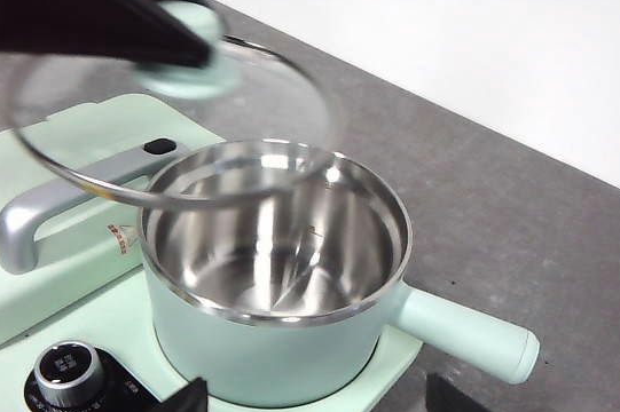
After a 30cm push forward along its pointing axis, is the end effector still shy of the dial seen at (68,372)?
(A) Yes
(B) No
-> B
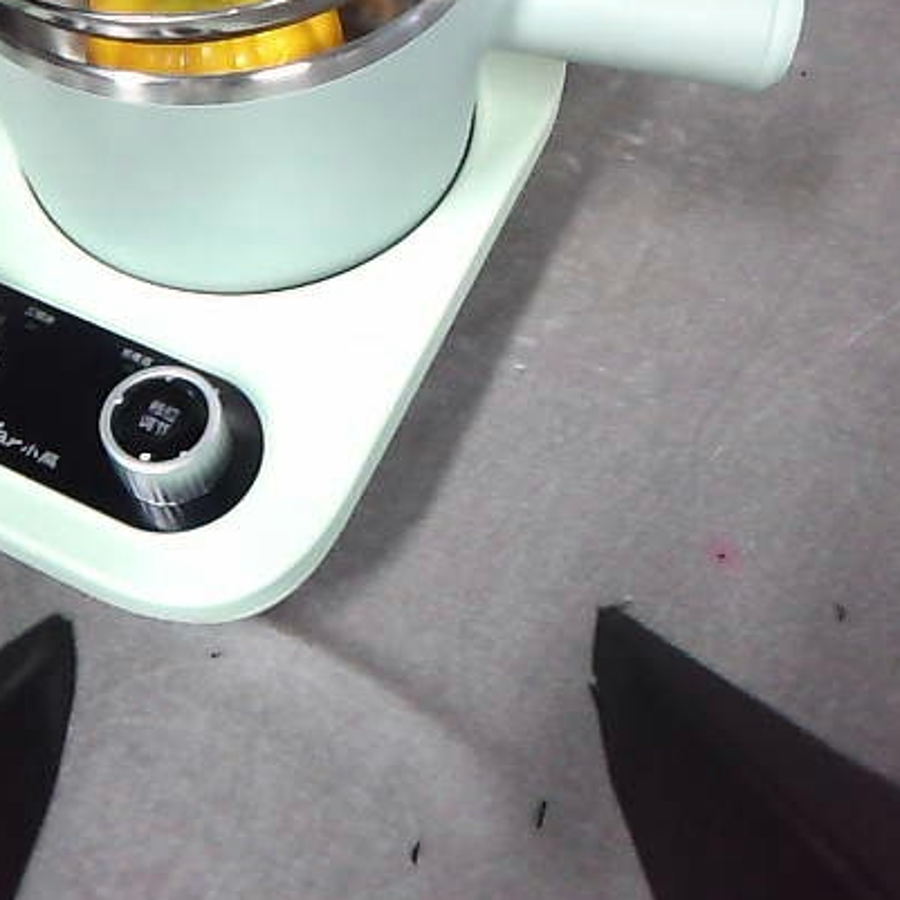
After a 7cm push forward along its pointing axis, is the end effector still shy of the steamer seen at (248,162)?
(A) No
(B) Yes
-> B
